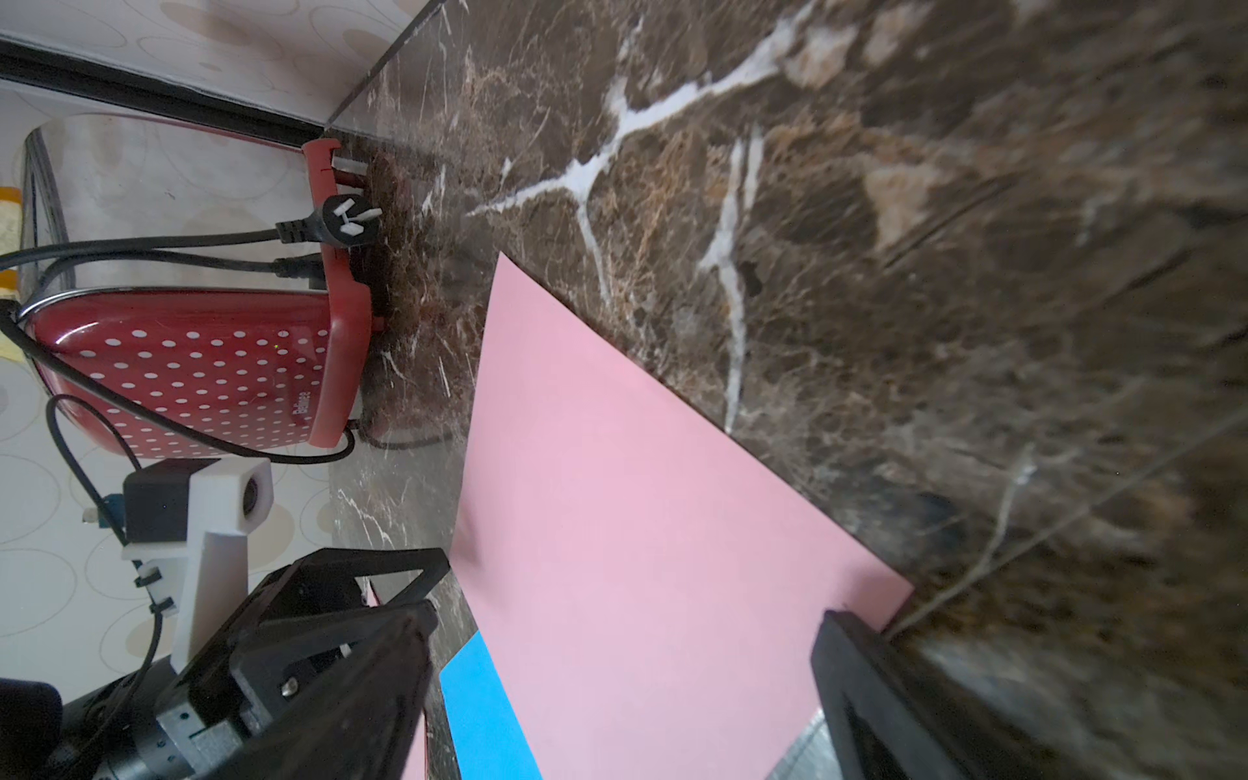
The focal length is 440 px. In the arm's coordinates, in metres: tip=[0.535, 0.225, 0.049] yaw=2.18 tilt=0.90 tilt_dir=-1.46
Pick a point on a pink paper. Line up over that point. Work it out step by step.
Pink paper: pixel (652, 572)
Spot straight below the gripper: (723, 579)
Gap right in the picture ≈ -0.027 m
Gap up in the picture ≈ -0.008 m
Picture right, in the arm's axes = (cos(yaw), sin(yaw)) = (cos(2.18), sin(2.18)) = (-0.572, 0.820)
Picture up, in the arm's axes = (-sin(yaw), cos(yaw)) = (-0.820, -0.572)
Move = gap right × picture right + gap up × picture up = -0.027 × (-0.572, 0.820) + (-0.008) × (-0.820, -0.572) = (0.022, -0.018) m
New position = tip + move = (0.535, 0.225) + (0.022, -0.018) = (0.557, 0.207) m
Distance to move = √(0.022² + (-0.018)²) = 0.028 m
Lined up already (within 0.02 m)? 0.028 ≥ 0.02, so no
